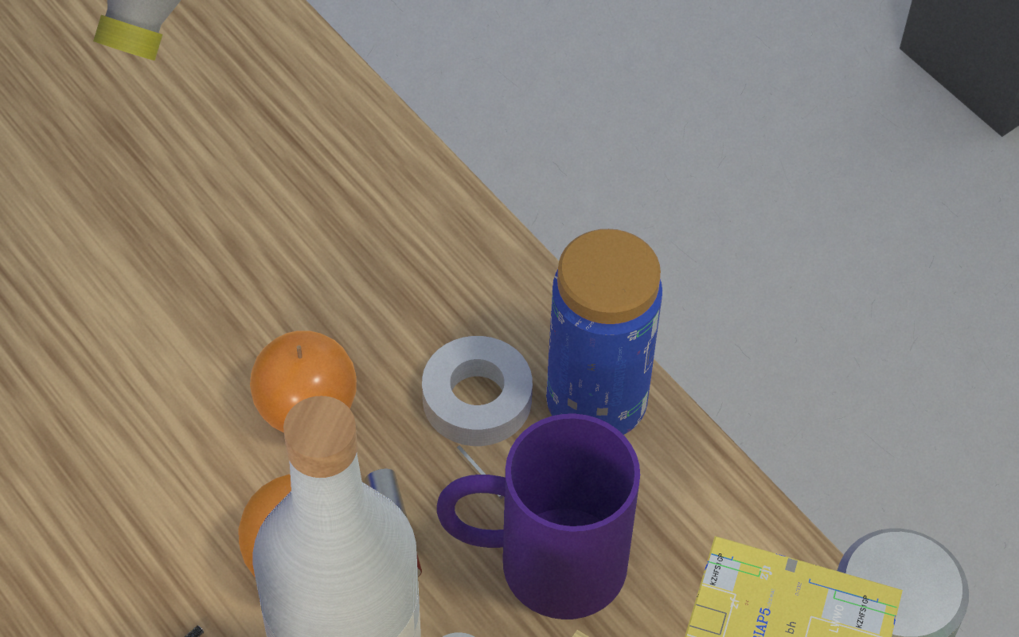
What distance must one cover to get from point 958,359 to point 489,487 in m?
1.11

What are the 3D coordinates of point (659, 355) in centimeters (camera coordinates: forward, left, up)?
(209.0, -15.3, -3.8)

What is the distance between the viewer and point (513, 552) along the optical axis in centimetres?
110.6

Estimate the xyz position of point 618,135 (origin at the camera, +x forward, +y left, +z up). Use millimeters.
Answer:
(2249, -119, 201)

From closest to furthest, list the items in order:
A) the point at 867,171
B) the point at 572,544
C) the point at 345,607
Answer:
the point at 345,607 < the point at 572,544 < the point at 867,171

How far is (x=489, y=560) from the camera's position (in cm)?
115.7

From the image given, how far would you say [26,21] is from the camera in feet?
4.52

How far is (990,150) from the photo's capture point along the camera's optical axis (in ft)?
7.37

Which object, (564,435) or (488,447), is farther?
(488,447)

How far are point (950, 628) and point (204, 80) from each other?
2.042ft

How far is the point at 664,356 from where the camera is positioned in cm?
208.9

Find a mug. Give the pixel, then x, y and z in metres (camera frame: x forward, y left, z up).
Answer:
(563, 490), at (1.154, -0.030, -0.097)

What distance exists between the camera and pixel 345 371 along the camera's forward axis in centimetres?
117.3

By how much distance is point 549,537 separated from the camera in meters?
1.06

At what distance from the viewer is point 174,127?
1328mm

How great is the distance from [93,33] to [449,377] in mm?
372

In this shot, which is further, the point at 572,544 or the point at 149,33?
the point at 572,544

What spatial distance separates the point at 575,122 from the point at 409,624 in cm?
133.9
